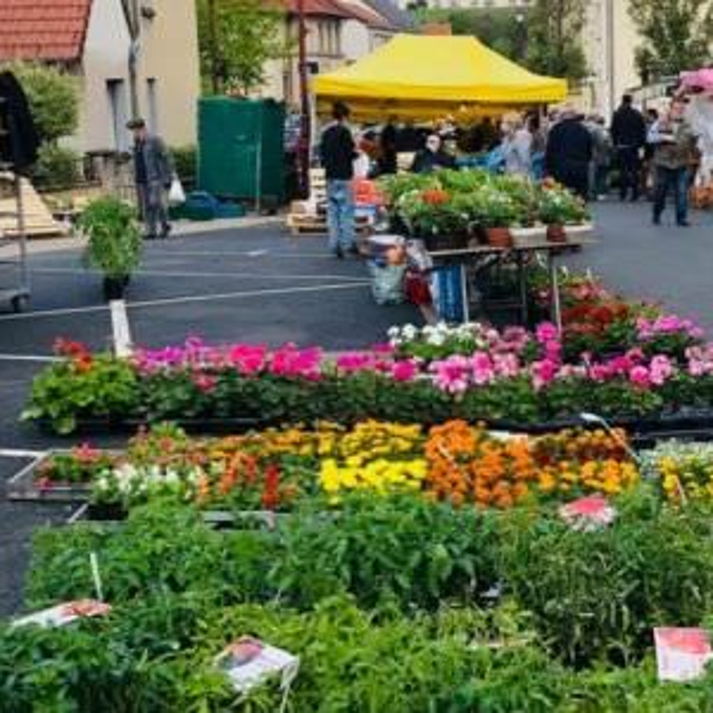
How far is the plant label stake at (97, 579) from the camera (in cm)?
456.6
